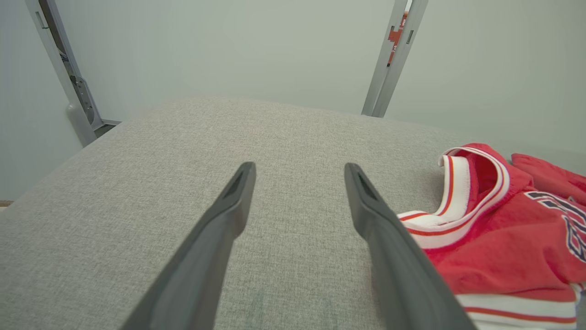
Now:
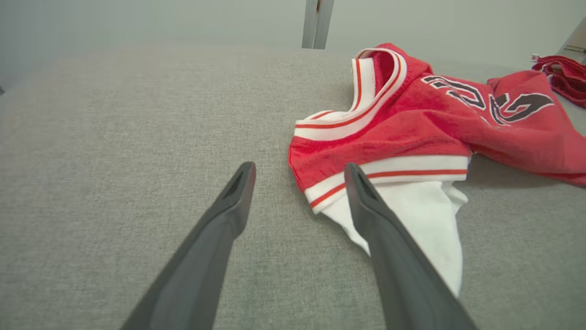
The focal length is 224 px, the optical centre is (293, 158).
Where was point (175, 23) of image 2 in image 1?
[252, 76]
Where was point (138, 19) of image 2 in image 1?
[222, 69]
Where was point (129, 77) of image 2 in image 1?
[223, 139]
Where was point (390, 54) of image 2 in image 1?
[491, 161]
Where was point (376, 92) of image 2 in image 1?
[472, 200]
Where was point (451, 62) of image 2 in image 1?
[533, 148]
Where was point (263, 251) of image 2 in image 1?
out of view
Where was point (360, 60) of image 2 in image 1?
[453, 159]
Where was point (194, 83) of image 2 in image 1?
[281, 155]
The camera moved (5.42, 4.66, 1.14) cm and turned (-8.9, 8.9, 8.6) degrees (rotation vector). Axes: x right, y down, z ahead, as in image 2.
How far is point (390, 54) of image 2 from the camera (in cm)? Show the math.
Same point in image 1: (491, 161)
Lens distortion: small
Without the rotation = (491, 161) rotated by (8.9, -8.9, -8.6) degrees = (435, 103)
Shift in y = 103 - 54 = 49 px
Pixels from centre = 103 - 158 = -55 px
Depth = (focal length * move down - pixels from centre * move ahead) / shift = (224 * 4.66 - (-55) * 1.14) / 49 = (1043.84 - (-62.7)) / 49 = 1106.54 / 49 = 22.6 cm
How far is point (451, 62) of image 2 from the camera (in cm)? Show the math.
Same point in image 1: (533, 148)
Lens distortion: too large to triangulate
Depth ~ 43.5 cm
